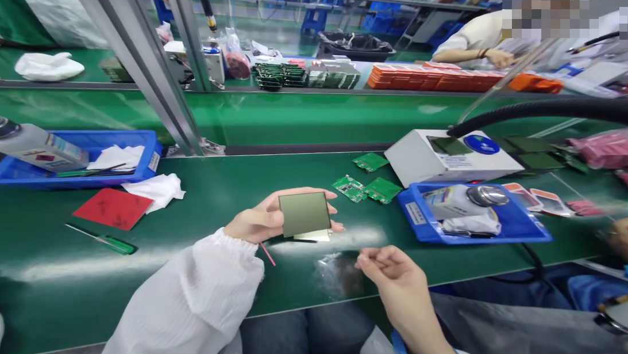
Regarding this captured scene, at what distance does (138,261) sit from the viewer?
9.23 inches

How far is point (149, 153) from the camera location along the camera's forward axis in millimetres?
275

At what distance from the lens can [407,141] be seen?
0.419 metres

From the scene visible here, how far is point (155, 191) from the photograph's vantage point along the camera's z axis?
10.96 inches

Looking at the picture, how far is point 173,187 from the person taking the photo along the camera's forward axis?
285mm

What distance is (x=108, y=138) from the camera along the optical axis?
28.9 cm

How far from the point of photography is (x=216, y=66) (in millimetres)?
484

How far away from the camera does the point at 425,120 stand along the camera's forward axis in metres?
1.515

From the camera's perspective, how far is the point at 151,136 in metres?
0.289

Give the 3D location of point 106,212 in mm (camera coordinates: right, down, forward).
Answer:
(-342, 78, 247)

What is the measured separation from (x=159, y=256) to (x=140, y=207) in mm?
112

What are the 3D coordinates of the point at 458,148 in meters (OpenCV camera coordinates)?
(0.263, -0.071, 0.403)

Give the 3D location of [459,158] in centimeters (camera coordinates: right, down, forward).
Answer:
(25.0, -4.4, 38.1)

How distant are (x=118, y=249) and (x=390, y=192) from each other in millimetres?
487

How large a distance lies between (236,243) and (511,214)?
1.706 feet

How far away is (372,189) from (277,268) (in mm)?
268

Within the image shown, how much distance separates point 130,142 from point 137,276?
12.88 inches
